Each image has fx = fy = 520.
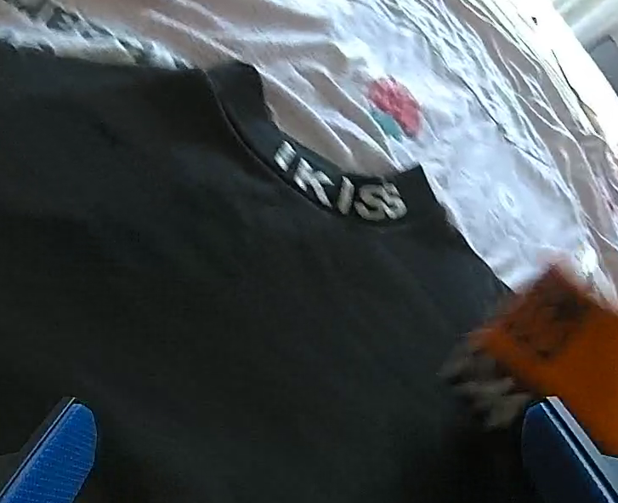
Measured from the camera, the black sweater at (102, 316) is sixteen centimetres away.
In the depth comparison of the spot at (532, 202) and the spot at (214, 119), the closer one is the spot at (214, 119).
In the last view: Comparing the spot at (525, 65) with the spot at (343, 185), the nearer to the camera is the spot at (343, 185).
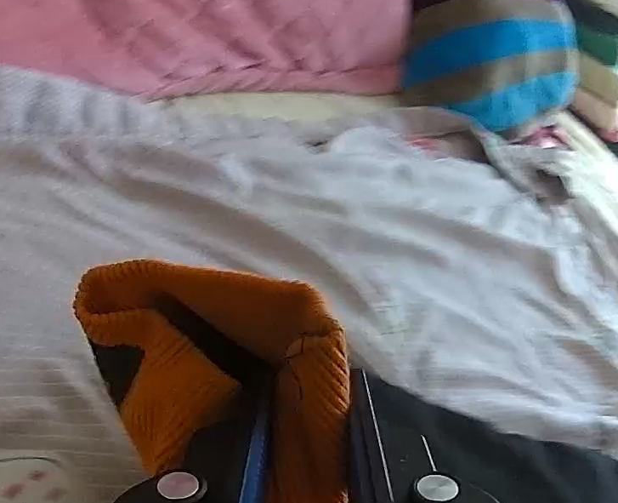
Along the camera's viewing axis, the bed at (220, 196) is twenty-nine centimetres out.
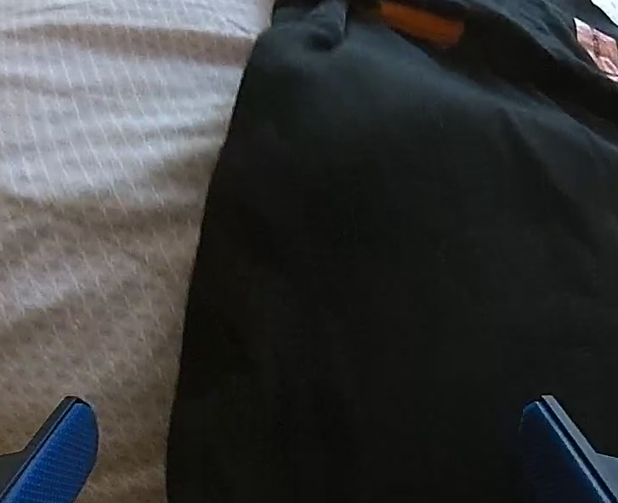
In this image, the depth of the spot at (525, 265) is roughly sixteen centimetres.
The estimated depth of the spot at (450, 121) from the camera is seventeen centimetres.
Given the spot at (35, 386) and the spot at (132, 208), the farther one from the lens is the spot at (132, 208).
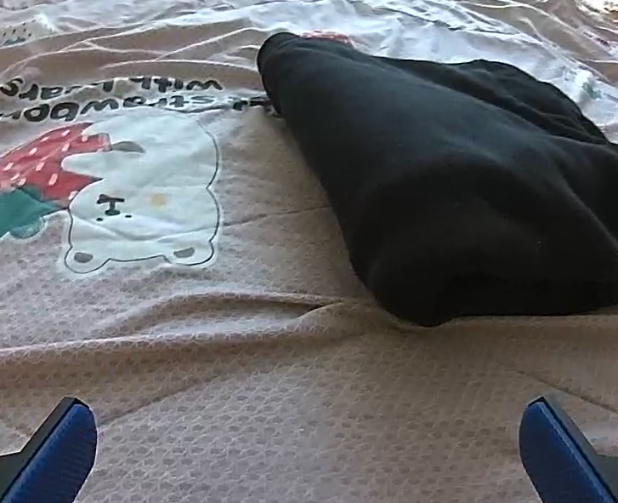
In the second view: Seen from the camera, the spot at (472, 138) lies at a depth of sixty centimetres.
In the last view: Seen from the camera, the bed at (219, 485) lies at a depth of fifteen centimetres.
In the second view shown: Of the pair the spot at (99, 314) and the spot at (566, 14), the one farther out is the spot at (566, 14).
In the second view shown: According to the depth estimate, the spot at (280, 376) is ten centimetres from the camera.
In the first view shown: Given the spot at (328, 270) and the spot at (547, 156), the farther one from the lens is the spot at (547, 156).
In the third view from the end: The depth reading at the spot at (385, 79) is sixty-three centimetres.
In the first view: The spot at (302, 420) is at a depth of twenty centimetres.
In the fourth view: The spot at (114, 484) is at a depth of fifteen centimetres.
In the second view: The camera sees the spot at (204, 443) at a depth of eight centimetres.
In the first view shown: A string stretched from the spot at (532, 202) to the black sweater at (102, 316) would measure forty-four centimetres.
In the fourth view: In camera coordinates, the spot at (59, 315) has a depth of twenty centimetres.
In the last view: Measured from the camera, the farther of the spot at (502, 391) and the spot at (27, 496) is the spot at (502, 391).
